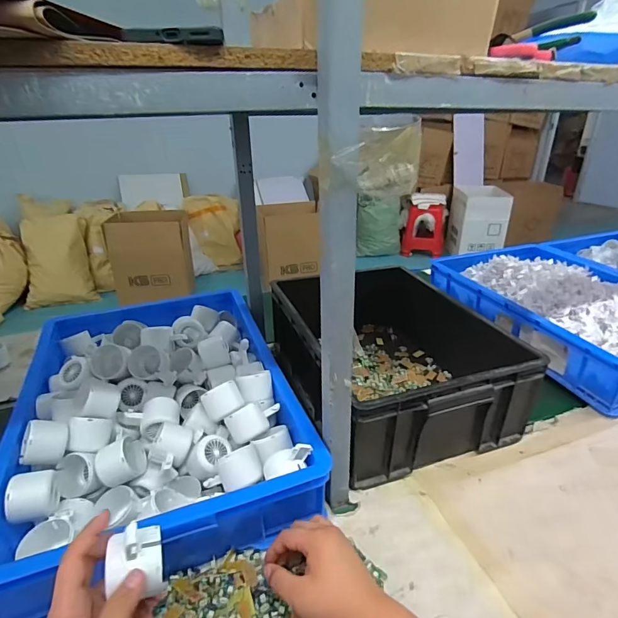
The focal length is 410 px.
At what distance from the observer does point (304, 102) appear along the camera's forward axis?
37.5 cm

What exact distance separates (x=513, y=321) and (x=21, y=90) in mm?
966

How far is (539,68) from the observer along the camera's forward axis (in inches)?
17.50

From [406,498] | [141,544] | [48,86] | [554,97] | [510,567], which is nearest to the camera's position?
[48,86]

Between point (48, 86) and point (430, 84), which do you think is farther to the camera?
point (430, 84)

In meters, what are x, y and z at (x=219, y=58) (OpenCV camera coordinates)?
(-0.073, -0.205, 0.336)

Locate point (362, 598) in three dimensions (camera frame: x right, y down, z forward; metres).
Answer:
(0.054, 0.293, 0.414)

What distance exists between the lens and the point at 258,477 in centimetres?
56.3

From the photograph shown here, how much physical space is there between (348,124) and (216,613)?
53.0 centimetres

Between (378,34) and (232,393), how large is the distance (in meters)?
0.499

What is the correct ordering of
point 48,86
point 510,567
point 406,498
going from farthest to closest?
point 406,498 > point 510,567 > point 48,86

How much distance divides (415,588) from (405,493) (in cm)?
13.8

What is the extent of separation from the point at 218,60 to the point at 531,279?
3.183 ft

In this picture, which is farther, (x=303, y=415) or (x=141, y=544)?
(x=303, y=415)

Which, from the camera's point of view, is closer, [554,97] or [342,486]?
[554,97]

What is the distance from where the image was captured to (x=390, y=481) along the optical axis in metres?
0.644

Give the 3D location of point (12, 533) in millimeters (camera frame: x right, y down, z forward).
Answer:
(-356, 269, 492)

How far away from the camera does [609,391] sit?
770mm

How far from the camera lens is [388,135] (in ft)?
1.316

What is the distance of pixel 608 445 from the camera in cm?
71.2

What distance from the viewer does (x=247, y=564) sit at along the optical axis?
0.515 meters

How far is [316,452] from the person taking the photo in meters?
0.545

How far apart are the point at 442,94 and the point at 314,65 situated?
0.465 ft
